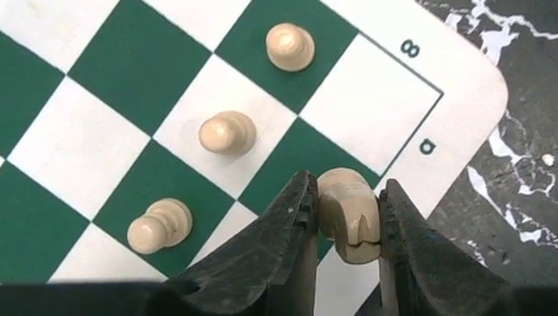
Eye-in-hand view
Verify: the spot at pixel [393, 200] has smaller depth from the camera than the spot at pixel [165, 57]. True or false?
True.

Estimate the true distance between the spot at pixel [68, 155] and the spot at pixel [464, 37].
~14.6 cm

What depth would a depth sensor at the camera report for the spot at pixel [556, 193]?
About 18.6 cm from the camera.

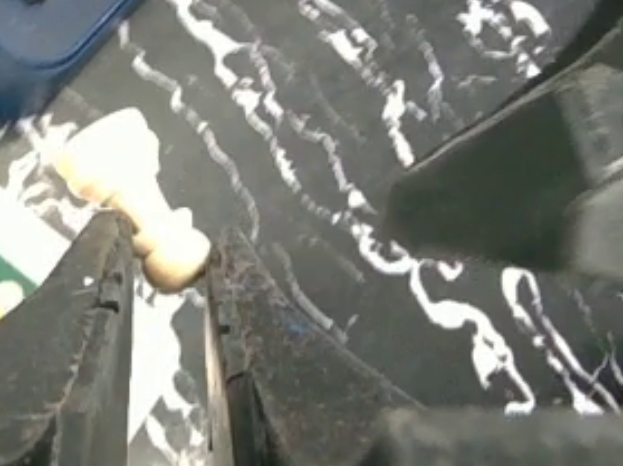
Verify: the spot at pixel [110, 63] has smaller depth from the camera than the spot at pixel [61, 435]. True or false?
False.

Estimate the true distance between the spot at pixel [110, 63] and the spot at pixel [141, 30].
~2.4 cm

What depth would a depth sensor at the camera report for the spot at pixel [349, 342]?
About 44.6 cm from the camera.

